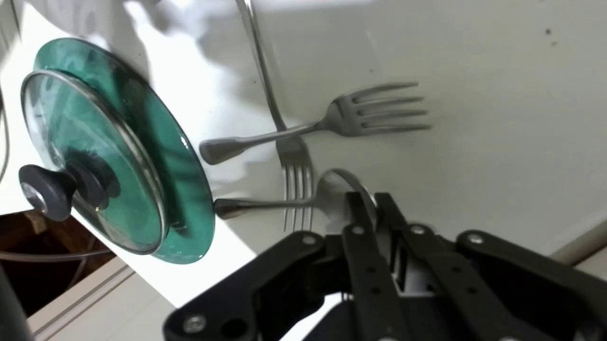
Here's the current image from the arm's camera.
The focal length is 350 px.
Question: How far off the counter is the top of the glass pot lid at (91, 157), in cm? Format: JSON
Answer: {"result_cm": 7.5}

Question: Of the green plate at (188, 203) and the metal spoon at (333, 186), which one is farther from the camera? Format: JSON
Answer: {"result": "green plate"}

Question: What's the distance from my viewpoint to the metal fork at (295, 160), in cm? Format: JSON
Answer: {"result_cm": 22.2}

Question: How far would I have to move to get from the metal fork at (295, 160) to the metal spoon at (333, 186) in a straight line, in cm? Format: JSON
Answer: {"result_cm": 3.1}

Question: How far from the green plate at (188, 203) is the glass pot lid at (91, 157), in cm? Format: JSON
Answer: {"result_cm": 9.9}

